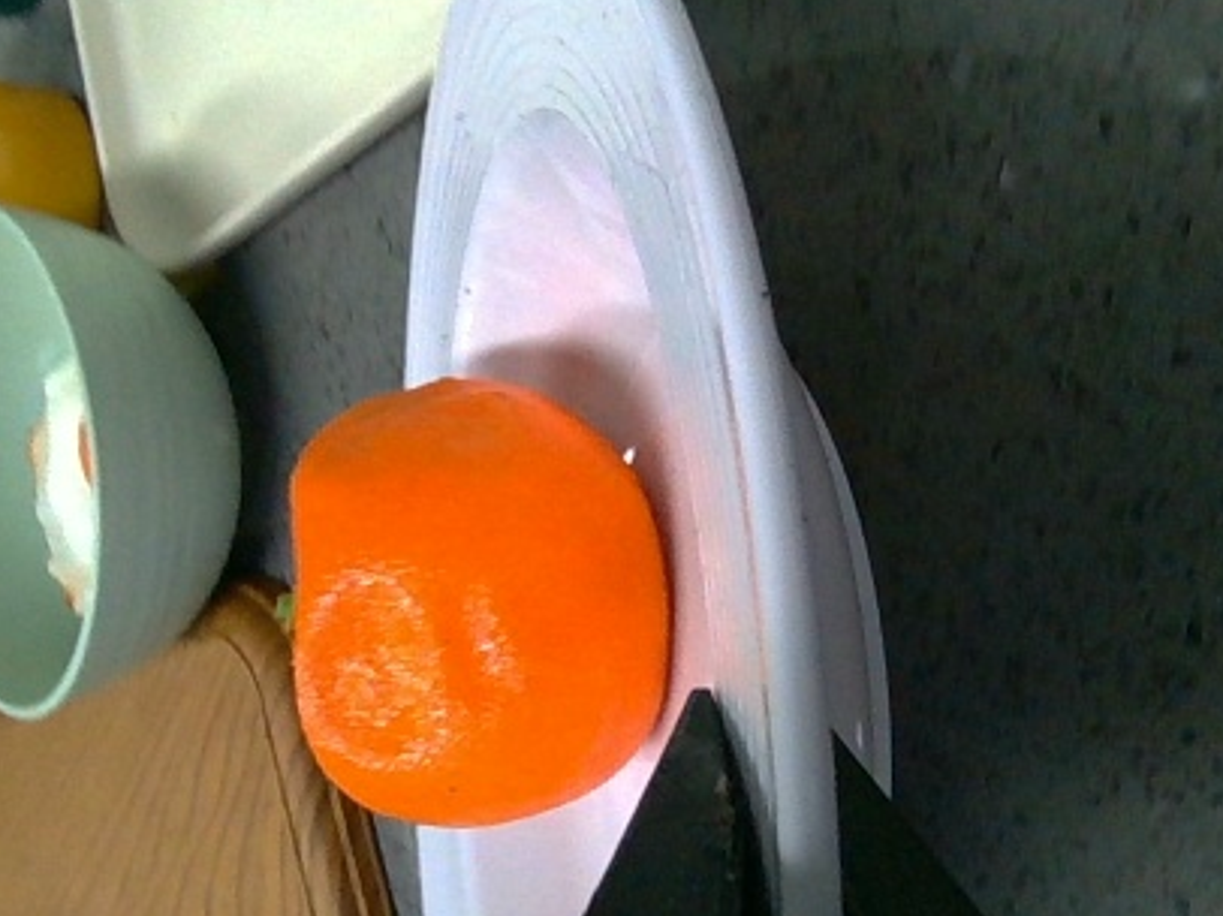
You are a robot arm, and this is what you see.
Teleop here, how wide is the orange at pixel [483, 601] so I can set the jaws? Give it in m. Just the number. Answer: 0.048
